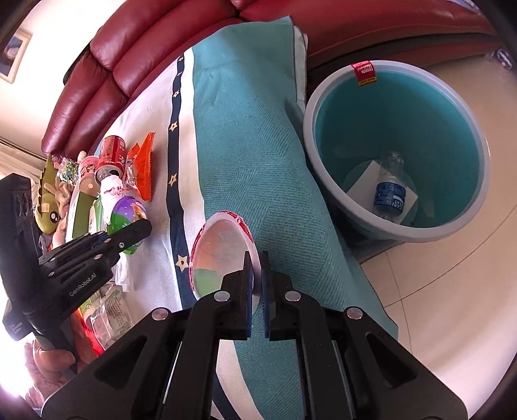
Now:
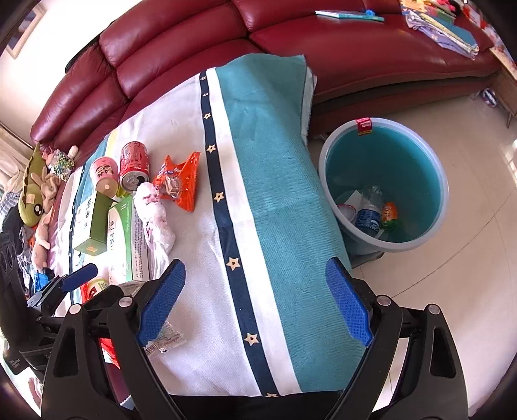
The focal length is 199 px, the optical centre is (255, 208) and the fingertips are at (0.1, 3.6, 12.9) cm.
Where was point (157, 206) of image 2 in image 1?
[117, 199]
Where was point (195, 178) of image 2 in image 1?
[150, 162]
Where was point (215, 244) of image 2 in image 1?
[166, 238]
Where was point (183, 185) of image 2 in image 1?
[138, 172]
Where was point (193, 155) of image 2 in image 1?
[147, 137]
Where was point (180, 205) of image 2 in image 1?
[140, 195]
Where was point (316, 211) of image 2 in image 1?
[282, 183]
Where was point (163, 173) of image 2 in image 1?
[126, 162]
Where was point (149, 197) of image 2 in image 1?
[110, 191]
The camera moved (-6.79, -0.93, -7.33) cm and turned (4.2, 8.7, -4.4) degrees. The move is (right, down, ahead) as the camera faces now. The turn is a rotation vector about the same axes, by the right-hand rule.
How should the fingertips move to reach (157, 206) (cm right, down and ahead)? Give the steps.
In image 1: (117, 199)
Lens distortion: too large to triangulate
Depth ≈ 24.6 cm
Right of the camera ≈ -13.3 cm
Down from the camera ≈ -0.2 cm
From the fingertips = (right, down, depth) - fingertips = (-13.3, -0.2, 24.6) - (0.1, 3.6, 12.9) = (-13.4, -3.8, 11.7) cm
Between the fingers? no
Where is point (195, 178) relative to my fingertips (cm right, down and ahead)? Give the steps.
In image 1: (150, 162)
Lens distortion: too large to triangulate
Depth ≈ 26.4 cm
Right of the camera ≈ -8.2 cm
Down from the camera ≈ -4.1 cm
From the fingertips = (right, down, depth) - fingertips = (-8.2, -4.1, 26.4) - (0.1, 3.6, 12.9) = (-8.3, -7.7, 13.5) cm
Between the fingers? no
